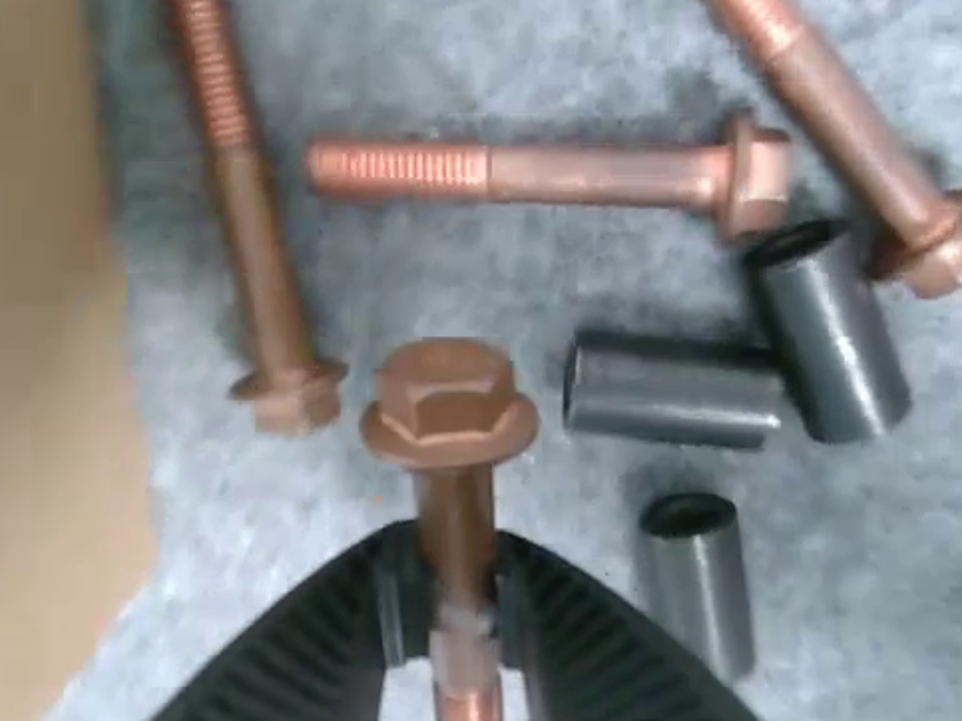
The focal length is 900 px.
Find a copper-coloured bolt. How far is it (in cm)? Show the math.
Location: (291, 389)
Endpoints: (232, 41), (296, 432)
Apparent span = √((296 − 232)² + (432 − 41)²) = 396 px
True span ≈ 6.3 cm
Depth = focal length × true span ÷ apparent span = 900 × 6.3 ÷ 396 = 14.3 cm
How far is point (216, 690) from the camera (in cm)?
9.1
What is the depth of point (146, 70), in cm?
14.5
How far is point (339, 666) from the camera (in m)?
0.100
